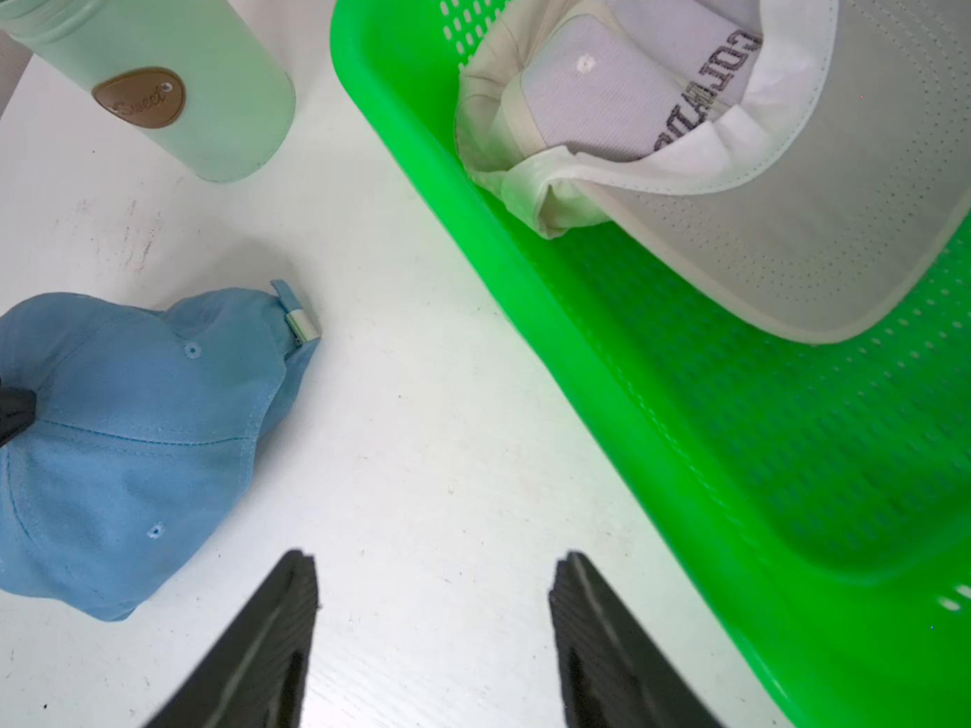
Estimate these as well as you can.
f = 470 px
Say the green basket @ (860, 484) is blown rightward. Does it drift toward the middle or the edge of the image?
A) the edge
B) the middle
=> A
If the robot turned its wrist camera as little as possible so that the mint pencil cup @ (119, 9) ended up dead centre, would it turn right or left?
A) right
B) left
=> B
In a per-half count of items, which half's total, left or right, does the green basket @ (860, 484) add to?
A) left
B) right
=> B
